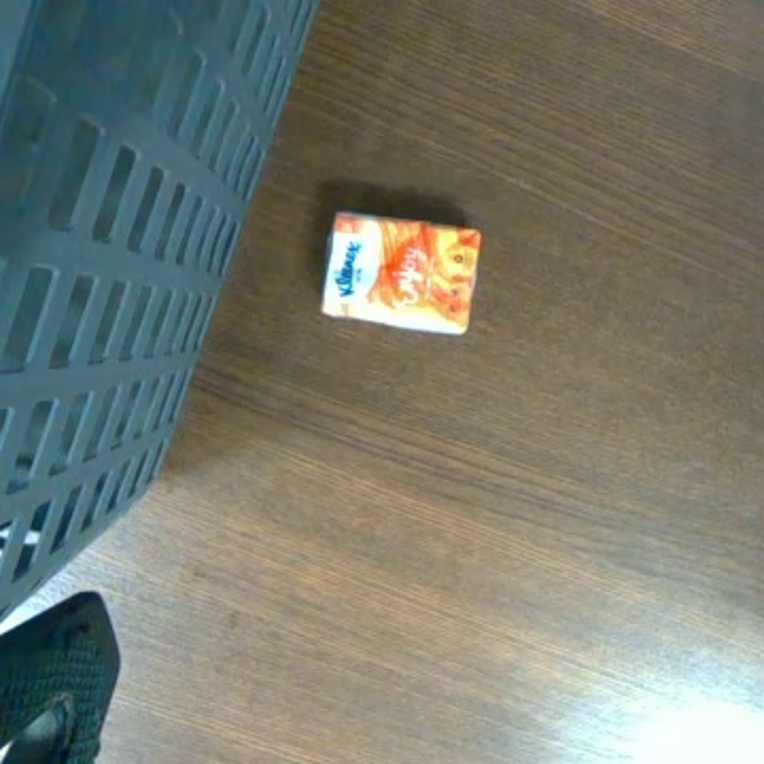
> Ignore everything else; how wide is the small orange box at 402,262? Use m. A rough figure will do.
0.05
> How long does the small orange box at 402,262 measure from end to end? Use m. A rough figure will do.
0.07
> Say the depth of the small orange box at 402,262. Use m. A rough figure will do.
0.35
